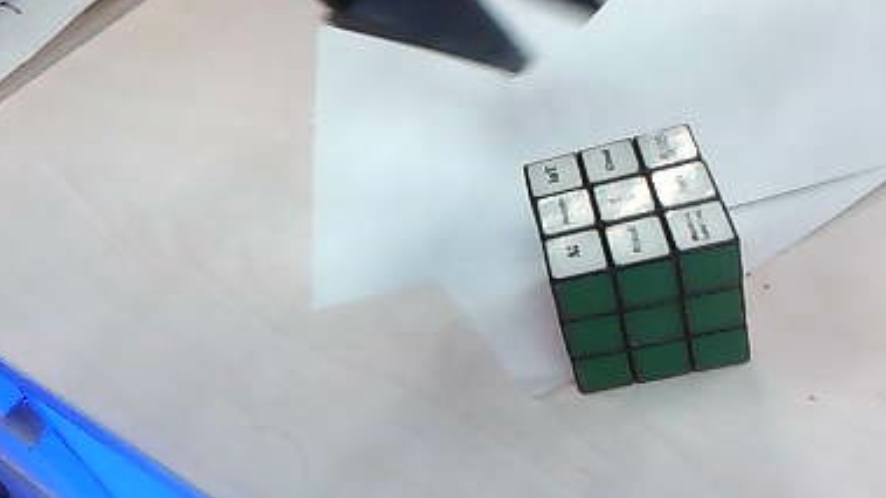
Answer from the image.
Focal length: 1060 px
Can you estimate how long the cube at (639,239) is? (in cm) 7.9 cm
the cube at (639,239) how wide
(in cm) 5.6 cm
